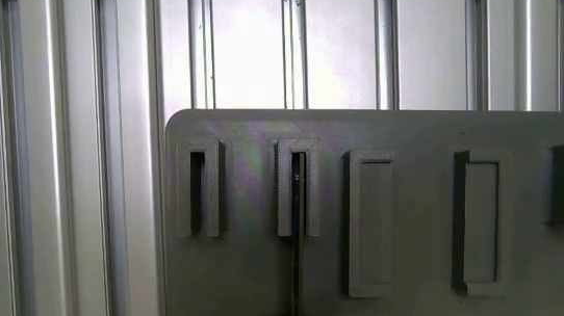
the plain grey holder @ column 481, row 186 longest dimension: 0.058 m
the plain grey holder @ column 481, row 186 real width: 0.022 m
